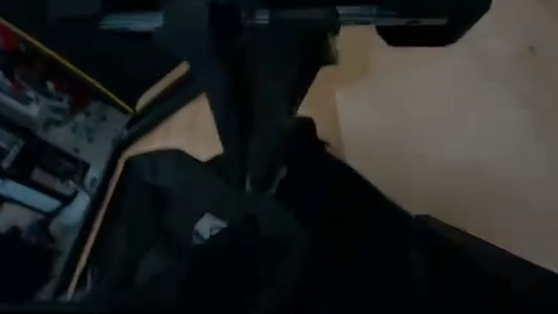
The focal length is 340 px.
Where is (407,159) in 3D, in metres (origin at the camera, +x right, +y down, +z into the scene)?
(0.097, 0.002, 0.252)

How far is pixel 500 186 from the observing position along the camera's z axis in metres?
0.199

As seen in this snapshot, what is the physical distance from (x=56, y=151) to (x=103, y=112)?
841mm

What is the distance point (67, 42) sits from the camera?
54.15 inches

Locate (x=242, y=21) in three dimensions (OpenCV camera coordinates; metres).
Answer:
(-0.016, -0.061, 0.155)

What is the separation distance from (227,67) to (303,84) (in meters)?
0.036

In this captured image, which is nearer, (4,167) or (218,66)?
(218,66)

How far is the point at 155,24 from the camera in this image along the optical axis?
6.47 inches

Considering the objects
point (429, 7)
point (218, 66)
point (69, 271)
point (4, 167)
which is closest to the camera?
point (429, 7)

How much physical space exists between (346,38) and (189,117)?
0.301 meters

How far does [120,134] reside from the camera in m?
0.719

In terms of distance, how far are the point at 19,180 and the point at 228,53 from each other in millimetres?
3763

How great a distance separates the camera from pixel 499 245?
184 mm

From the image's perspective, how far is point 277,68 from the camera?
0.151m

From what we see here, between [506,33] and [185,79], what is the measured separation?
52.9 cm

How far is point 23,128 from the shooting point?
3.306 metres

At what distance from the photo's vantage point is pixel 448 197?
0.709 ft

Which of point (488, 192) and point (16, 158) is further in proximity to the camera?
point (16, 158)

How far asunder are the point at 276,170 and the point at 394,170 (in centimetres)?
12.3

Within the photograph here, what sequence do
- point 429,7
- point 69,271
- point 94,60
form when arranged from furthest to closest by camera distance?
point 94,60
point 69,271
point 429,7

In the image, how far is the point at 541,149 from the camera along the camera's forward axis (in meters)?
0.193

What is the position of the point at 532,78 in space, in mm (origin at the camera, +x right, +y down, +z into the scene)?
(171, -53, 220)

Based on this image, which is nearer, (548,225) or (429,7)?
(429,7)
